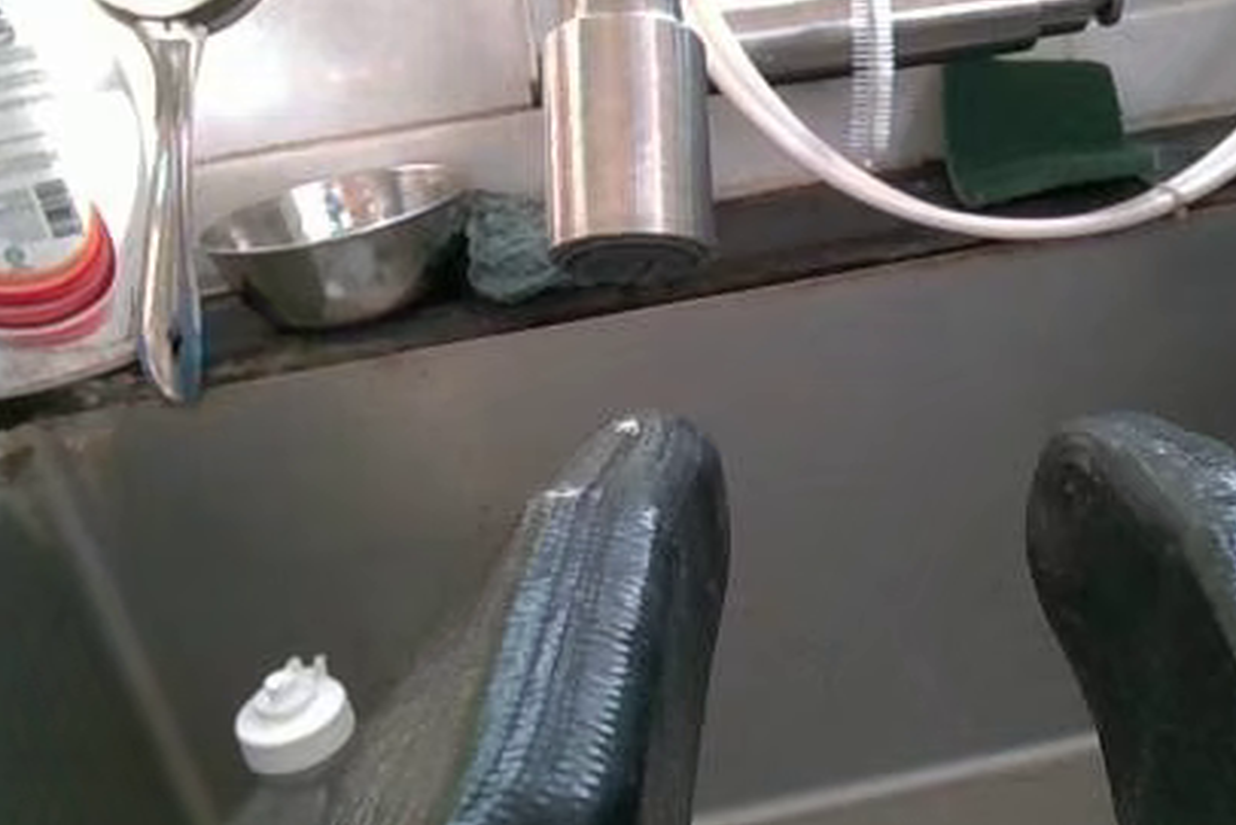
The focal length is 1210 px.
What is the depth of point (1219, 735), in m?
0.068
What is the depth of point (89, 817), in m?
0.370
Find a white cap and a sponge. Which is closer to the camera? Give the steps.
White cap: at (296, 719), depth ≈ 32.1 cm
Sponge: at (1033, 126), depth ≈ 42.8 cm
Depths: 32.1 < 42.8
Answer: white cap
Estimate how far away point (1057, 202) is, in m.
0.399
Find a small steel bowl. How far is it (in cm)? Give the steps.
Location: (330, 254)
Edge pixels: (227, 275), (456, 227)
Size in the image = √((456 - 227)² + (275 - 227)²) = 234 px
True size ≈ 7.1 cm
Depth = focal length · true size / size in the image = 1210 · 7.1 / 234 = 36.7 cm
